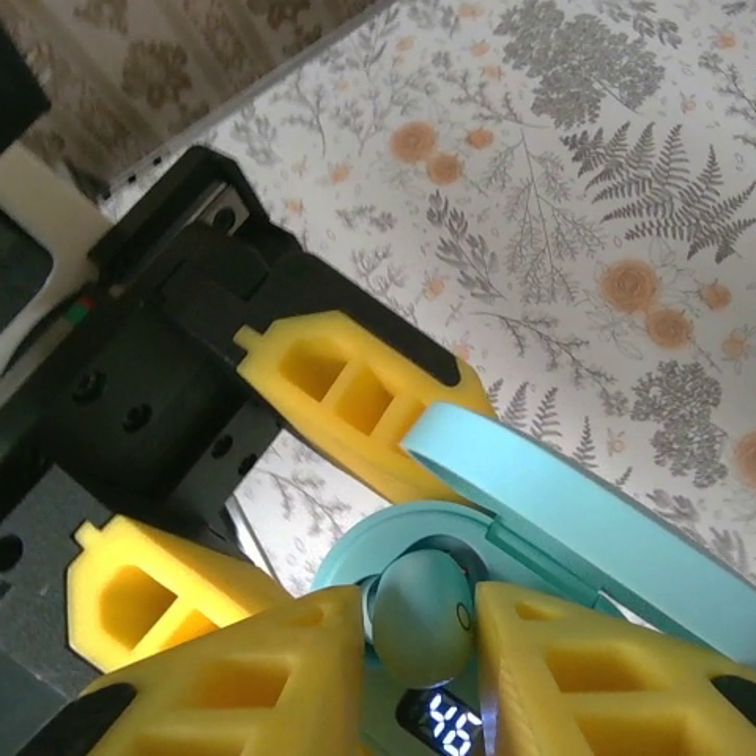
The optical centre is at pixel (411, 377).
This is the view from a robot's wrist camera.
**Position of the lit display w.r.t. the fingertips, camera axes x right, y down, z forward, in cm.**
(0.5, 1.9, 0.1)

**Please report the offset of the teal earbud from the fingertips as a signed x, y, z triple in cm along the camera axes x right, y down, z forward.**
(0.1, -0.2, -0.5)

